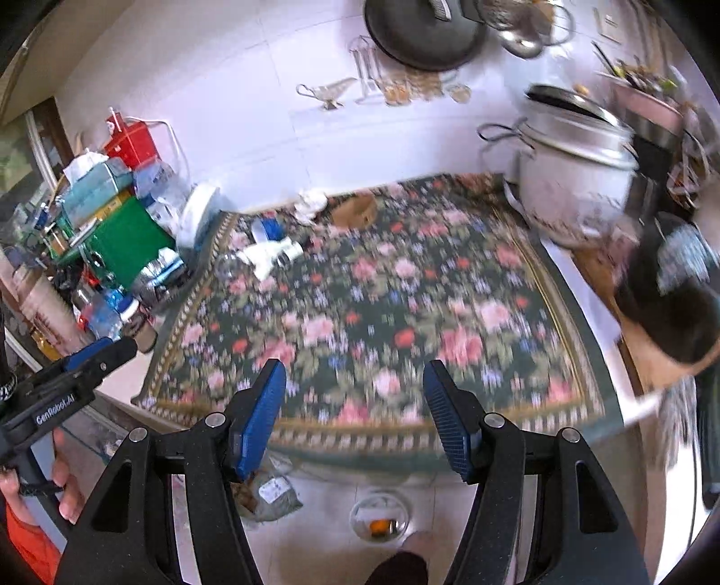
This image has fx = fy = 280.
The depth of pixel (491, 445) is 6.5 centimetres.
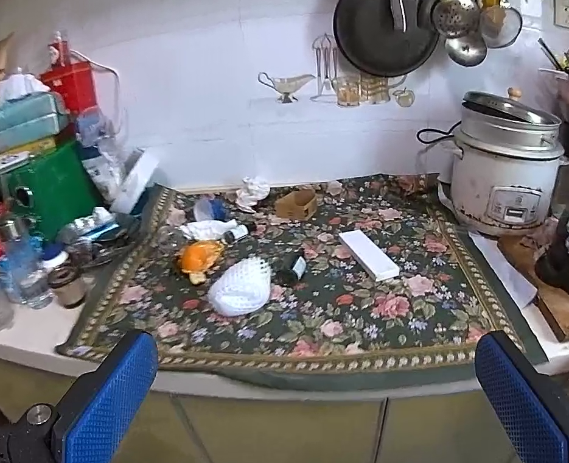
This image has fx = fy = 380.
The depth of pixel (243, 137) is 89.3 centimetres.
